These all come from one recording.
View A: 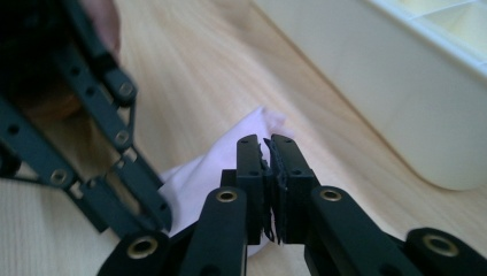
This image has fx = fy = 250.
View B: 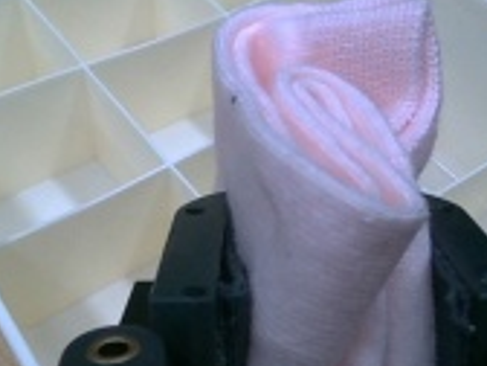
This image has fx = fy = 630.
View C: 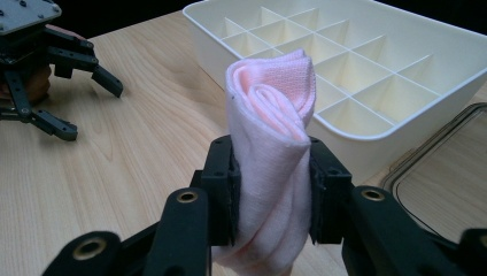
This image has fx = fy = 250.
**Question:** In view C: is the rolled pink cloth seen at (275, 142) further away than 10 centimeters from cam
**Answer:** No

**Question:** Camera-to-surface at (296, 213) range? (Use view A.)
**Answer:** Around 6.9 centimeters

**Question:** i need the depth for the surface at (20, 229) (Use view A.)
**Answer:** Around 13.7 centimeters

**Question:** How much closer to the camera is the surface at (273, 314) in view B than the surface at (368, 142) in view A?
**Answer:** 10.1 centimeters

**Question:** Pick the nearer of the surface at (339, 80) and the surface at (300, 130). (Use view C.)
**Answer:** The surface at (300, 130)

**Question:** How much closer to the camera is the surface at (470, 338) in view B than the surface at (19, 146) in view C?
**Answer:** 20.2 centimeters

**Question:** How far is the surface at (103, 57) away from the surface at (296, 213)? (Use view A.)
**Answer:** Around 10.5 centimeters

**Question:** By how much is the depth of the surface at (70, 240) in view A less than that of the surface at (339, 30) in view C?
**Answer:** 20.1 centimeters

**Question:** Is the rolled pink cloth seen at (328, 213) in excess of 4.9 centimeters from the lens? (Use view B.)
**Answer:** Yes

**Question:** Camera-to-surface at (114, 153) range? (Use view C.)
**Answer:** Around 25.8 centimeters

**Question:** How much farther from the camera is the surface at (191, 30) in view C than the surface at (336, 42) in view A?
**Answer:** 13.0 centimeters

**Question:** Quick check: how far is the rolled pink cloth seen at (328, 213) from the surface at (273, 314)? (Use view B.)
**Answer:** Around 1.6 centimeters

